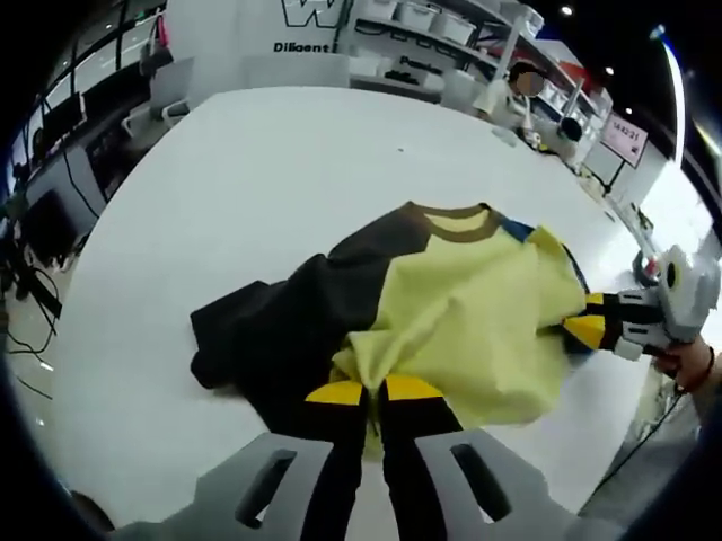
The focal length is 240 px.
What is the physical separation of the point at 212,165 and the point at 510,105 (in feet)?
5.702

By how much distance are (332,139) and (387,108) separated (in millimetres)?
346

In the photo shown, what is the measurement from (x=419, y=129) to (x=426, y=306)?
51.3cm

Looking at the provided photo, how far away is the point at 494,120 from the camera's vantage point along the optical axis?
1.213 metres

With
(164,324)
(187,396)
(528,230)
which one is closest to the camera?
(187,396)

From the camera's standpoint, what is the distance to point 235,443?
0.100 metres

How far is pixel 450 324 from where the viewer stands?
0.419ft

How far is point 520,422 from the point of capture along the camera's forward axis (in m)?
0.130

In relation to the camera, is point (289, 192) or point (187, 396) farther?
point (289, 192)

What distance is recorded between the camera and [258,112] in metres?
0.416

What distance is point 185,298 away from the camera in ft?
0.487

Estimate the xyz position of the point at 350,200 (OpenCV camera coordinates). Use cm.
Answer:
(-1.8, -7.7, 25.5)

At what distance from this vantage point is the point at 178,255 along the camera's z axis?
0.554ft

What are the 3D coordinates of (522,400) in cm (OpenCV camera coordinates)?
(10.8, 9.1, 12.1)

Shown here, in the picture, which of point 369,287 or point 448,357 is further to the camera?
point 369,287

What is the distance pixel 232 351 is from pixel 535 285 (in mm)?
239

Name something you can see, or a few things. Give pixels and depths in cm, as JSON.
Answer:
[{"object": "garment", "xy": [451, 304], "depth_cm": 13.3}, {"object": "white table", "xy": [261, 192], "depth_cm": 23.8}]

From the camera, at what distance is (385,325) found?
12.7cm
